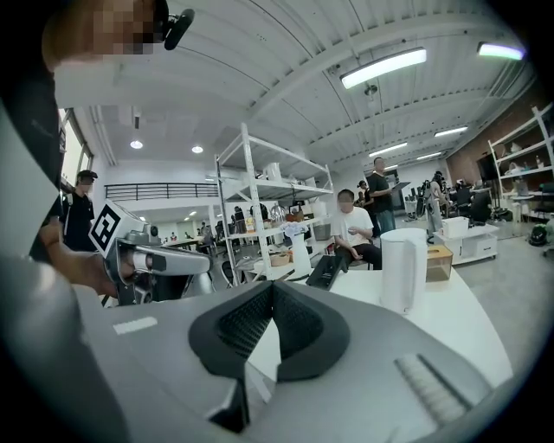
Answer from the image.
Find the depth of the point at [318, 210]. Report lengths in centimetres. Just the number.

185.9

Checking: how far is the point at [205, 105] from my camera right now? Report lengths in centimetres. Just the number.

141.2

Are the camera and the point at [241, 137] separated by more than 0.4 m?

yes

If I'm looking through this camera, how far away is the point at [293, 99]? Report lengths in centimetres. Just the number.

166.9

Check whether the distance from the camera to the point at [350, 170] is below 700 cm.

yes

